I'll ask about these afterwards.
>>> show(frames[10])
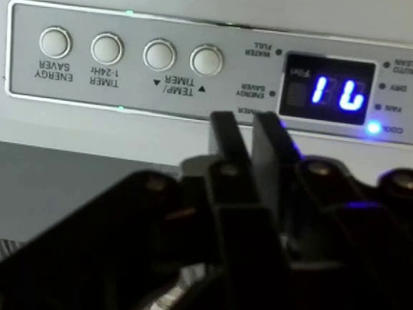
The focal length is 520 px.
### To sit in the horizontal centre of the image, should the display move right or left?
Left.

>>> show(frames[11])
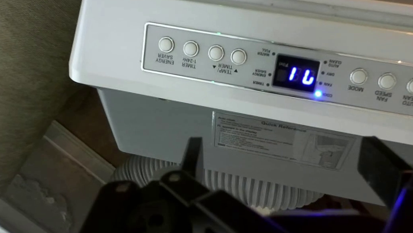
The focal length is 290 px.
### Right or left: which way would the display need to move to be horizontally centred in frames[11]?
Left.

